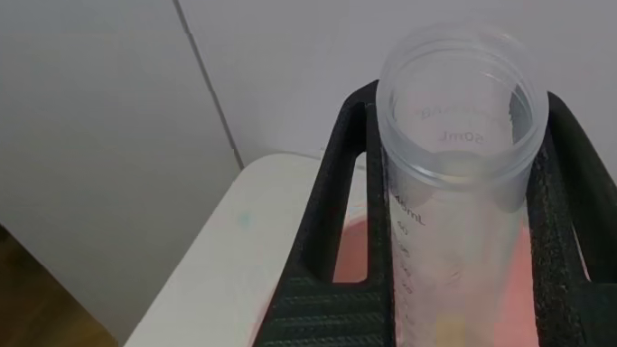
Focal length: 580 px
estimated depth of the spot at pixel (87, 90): 45.7cm.
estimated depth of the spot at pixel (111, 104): 46.0cm.
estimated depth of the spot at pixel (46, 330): 134.1cm.
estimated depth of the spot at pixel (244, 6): 32.1cm.
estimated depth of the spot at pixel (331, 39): 31.4cm.
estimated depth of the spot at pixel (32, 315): 137.1cm.
